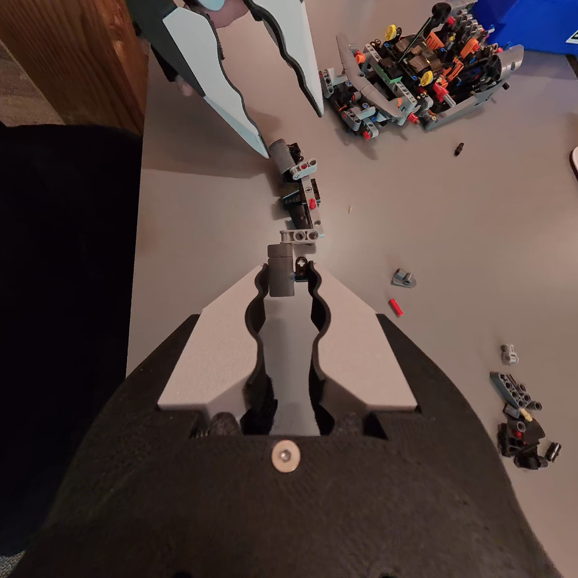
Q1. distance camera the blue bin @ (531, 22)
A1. 31.7 centimetres

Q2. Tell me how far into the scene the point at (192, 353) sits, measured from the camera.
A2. 7.6 centimetres

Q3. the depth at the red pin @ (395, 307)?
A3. 20.7 centimetres

